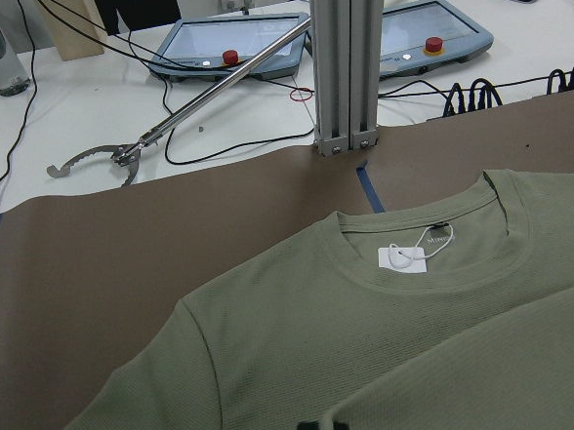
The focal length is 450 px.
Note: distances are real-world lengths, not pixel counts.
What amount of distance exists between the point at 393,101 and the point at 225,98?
0.978 feet

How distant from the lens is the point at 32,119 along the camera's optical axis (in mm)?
829

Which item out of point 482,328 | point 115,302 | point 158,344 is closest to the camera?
point 482,328

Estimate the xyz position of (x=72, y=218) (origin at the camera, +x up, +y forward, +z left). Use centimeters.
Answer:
(-0.4, 48.5, 23.1)

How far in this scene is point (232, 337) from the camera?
36.7cm

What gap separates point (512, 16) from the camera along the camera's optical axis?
3.049 feet

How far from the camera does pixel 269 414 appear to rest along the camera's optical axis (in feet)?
1.058

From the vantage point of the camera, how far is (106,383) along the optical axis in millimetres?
352

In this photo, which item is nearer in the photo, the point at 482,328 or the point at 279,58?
the point at 482,328

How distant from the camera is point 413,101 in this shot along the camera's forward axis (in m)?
0.752

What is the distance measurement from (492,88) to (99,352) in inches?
21.63

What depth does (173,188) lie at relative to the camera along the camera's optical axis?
0.502 metres

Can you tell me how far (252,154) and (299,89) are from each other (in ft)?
0.621

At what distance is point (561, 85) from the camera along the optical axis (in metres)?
0.660

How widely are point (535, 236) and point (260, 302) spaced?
0.835 ft

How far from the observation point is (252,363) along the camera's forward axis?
35.1cm

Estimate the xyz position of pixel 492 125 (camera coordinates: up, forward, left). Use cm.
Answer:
(10.5, 52.5, -24.0)

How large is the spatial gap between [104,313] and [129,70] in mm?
670

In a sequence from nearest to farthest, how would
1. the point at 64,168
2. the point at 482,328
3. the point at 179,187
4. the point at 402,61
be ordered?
the point at 482,328
the point at 179,187
the point at 64,168
the point at 402,61

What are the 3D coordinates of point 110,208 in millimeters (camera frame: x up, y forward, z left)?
(8, 491, 192)

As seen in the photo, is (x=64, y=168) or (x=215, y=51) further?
(x=215, y=51)

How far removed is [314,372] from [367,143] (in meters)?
0.267
